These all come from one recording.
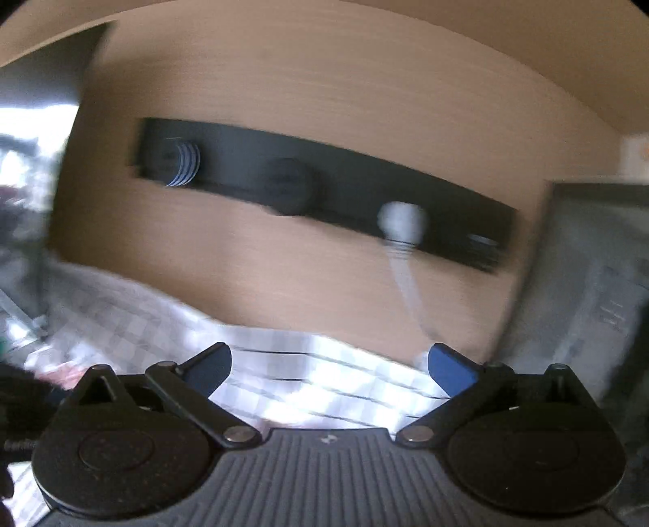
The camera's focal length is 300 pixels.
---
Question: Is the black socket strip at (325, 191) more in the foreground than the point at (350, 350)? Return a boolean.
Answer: True

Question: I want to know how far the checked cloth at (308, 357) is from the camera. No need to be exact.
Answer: About 383 mm

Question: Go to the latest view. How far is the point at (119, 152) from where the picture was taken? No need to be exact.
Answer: About 332 mm

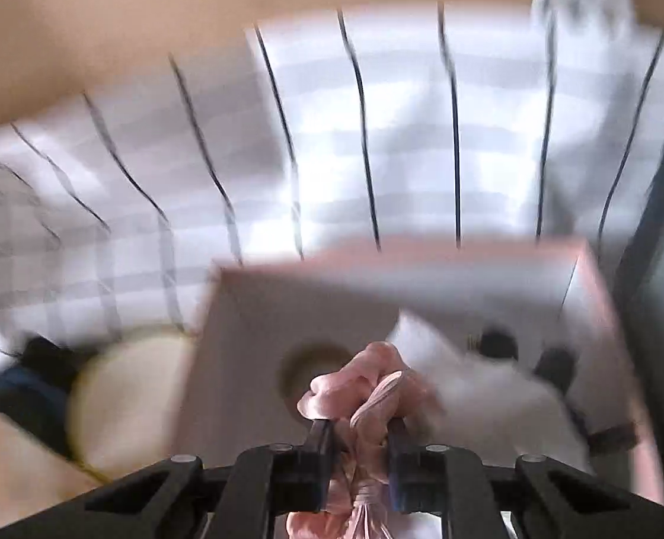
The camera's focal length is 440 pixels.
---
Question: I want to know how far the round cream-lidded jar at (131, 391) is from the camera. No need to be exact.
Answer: About 264 mm

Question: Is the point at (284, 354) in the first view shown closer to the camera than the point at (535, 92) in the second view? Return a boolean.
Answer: False

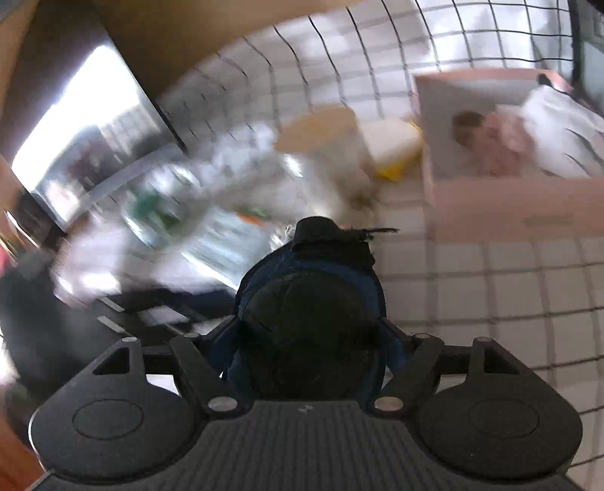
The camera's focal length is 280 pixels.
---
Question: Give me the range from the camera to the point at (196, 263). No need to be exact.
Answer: About 354 mm

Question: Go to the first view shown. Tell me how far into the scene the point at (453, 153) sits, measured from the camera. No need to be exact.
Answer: About 293 mm

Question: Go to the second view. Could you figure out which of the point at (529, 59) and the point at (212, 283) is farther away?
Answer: The point at (212, 283)

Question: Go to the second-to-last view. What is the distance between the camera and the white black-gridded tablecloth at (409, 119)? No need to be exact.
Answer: About 213 mm

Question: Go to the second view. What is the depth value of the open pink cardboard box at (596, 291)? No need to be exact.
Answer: About 203 mm

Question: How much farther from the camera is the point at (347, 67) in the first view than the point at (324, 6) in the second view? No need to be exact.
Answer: 87 mm

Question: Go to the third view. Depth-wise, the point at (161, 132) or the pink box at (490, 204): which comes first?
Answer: The pink box at (490, 204)

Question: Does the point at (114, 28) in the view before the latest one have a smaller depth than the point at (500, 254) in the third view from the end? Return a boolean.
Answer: True

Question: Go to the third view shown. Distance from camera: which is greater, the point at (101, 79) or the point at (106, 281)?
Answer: The point at (106, 281)

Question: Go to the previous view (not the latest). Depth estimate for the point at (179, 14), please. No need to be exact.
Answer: About 197 mm

